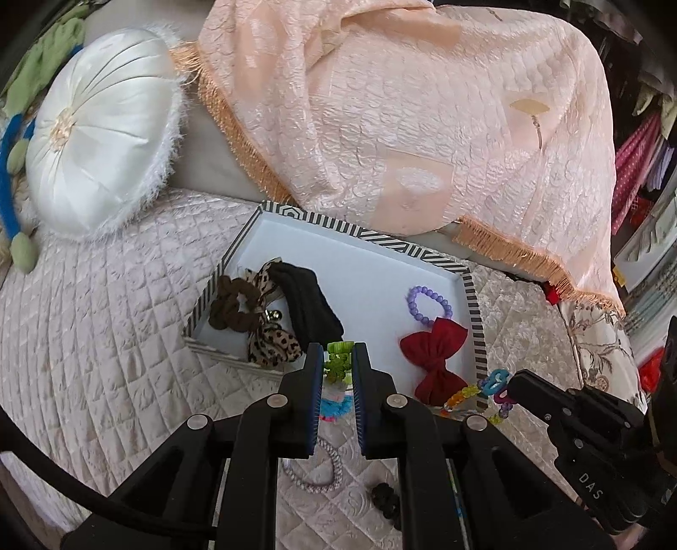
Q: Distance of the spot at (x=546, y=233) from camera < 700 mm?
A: Yes.
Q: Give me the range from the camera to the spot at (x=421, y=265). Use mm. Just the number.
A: 386
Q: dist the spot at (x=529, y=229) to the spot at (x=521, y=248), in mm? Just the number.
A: 41
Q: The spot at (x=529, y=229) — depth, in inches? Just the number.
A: 14
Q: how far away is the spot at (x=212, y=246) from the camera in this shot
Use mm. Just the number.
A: 328
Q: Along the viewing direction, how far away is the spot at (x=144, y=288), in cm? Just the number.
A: 26
